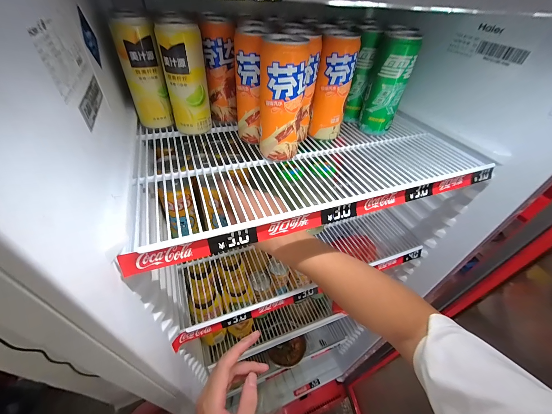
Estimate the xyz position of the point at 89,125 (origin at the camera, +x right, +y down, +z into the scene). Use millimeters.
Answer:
(-178, -78, 226)

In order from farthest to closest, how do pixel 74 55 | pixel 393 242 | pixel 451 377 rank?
pixel 393 242
pixel 451 377
pixel 74 55

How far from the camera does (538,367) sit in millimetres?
1164

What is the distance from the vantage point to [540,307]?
107.8 centimetres

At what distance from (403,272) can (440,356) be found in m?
0.320

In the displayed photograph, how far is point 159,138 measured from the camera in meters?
0.375

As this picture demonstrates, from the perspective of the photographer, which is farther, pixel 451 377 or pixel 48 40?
pixel 451 377

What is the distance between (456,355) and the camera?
0.276 meters

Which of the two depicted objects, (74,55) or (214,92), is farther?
(214,92)

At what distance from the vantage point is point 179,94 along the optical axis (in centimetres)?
33.8

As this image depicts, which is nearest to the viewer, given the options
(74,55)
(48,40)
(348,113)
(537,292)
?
(48,40)

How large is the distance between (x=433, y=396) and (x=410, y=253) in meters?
0.271

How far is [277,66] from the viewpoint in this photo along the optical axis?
259 millimetres

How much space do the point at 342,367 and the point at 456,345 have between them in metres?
0.956

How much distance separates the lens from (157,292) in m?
0.279

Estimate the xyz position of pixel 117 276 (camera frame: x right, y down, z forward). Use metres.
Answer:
(-0.139, 0.061, 0.206)

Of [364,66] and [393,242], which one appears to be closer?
[364,66]

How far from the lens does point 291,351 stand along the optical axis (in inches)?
32.70

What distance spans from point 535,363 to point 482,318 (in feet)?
0.826

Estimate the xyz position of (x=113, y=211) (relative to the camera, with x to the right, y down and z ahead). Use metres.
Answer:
(-0.152, 0.004, 0.220)

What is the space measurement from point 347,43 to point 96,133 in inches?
12.67

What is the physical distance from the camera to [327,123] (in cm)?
37.6

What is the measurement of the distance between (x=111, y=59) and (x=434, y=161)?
1.832 ft
